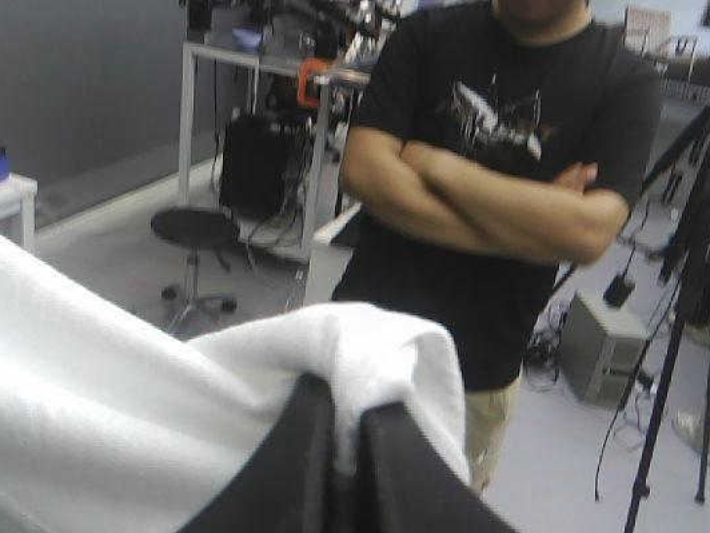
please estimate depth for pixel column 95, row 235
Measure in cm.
324.5
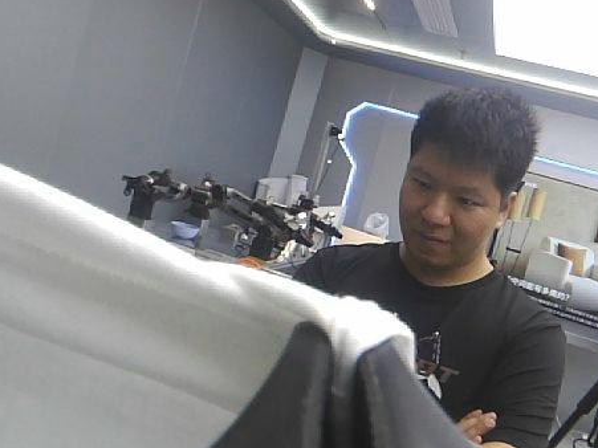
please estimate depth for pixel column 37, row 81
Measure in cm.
298.4
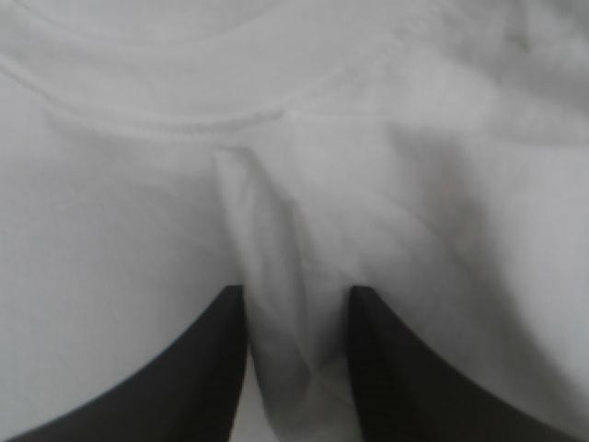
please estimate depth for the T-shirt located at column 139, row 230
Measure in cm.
13.3
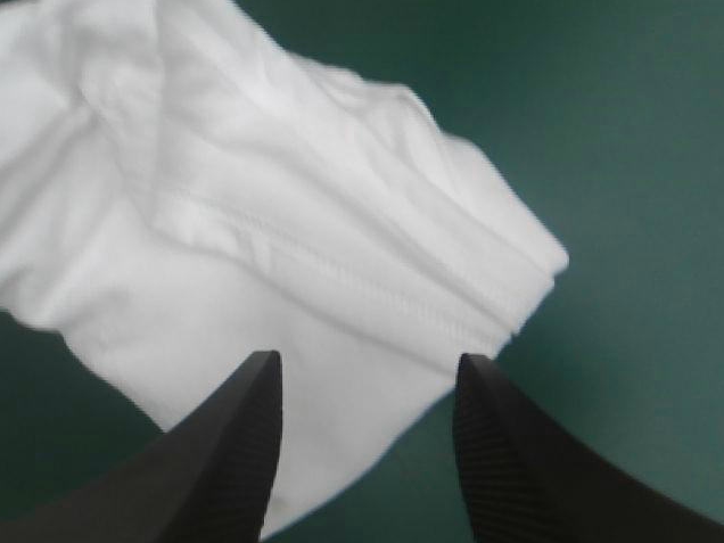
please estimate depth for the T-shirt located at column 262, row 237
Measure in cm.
21.7
